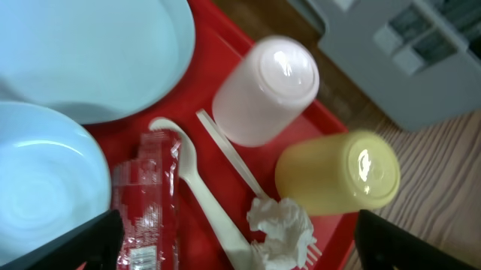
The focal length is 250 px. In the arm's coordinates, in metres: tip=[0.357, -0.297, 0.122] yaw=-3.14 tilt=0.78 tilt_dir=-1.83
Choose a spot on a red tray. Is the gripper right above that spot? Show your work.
Red tray: at (222, 43)
Going straight down, the gripper lands at: (204, 215)
Error right in the image ~ 0.010 m
Error up in the image ~ 0.173 m
Image right, in the arm's axes = (cos(yaw), sin(yaw)) = (cos(-3.14), sin(-3.14)) = (-1.000, -0.002)
Image up, in the arm's axes = (-sin(yaw), cos(yaw)) = (0.002, -1.000)
Move = error right * image right + error up * image up = 0.010 * (-1.000, -0.002) + 0.173 * (0.002, -1.000) = (-0.010, -0.173) m
Target = tip + move = (0.357, -0.297) + (-0.010, -0.173) = (0.347, -0.470) m
Distance to move = sqrt((-0.010)**2 + (-0.173)**2) = 0.173 m
Lined up (within 0.02 m)? 0.173 >= 0.02, so no
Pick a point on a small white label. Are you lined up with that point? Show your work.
Small white label: at (143, 255)
Going straight down, the gripper lands at: (204, 215)
Error right in the image ~ -0.043 m
Error up in the image ~ -0.027 m
Image right, in the arm's axes = (cos(yaw), sin(yaw)) = (cos(-3.14), sin(-3.14)) = (-1.000, -0.002)
Image up, in the arm's axes = (-sin(yaw), cos(yaw)) = (0.002, -1.000)
Move = error right * image right + error up * image up = -0.043 * (-1.000, -0.002) + (-0.027) * (0.002, -1.000) = (0.043, 0.027) m
Target = tip + move = (0.357, -0.297) + (0.043, 0.027) = (0.400, -0.270) m
Distance to move = sqrt(0.043**2 + 0.027**2) = 0.051 m
Lined up (within 0.02 m)? 0.051 >= 0.02, so no
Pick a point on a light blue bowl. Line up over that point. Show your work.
Light blue bowl: at (54, 168)
Going straight down, the gripper lands at: (204, 215)
Error right in the image ~ -0.115 m
Error up in the image ~ 0.032 m
Image right, in the arm's axes = (cos(yaw), sin(yaw)) = (cos(-3.14), sin(-3.14)) = (-1.000, -0.002)
Image up, in the arm's axes = (-sin(yaw), cos(yaw)) = (0.002, -1.000)
Move = error right * image right + error up * image up = -0.115 * (-1.000, -0.002) + 0.032 * (0.002, -1.000) = (0.115, -0.032) m
Target = tip + move = (0.357, -0.297) + (0.115, -0.032) = (0.472, -0.329) m
Distance to move = sqrt(0.115**2 + (-0.032)**2) = 0.119 m
Lined up before moving (within 0.02 m)? 0.119 >= 0.02, so no
